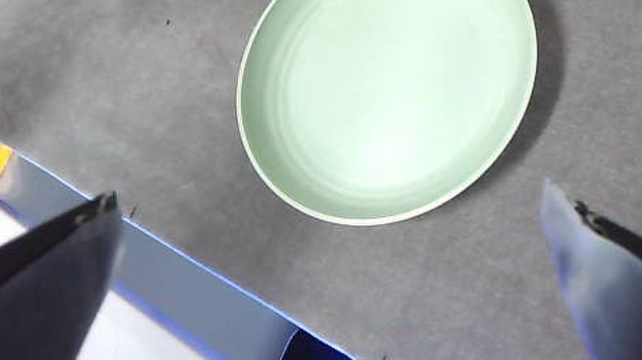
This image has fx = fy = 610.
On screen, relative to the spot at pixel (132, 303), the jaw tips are higher.
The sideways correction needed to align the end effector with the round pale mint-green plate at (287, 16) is 3.5 centimeters left.
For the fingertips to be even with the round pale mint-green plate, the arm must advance 30.2 centimeters.
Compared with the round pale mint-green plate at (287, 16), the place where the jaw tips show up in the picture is lower.
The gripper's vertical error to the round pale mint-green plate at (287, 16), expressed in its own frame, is 3.4 centimeters down.
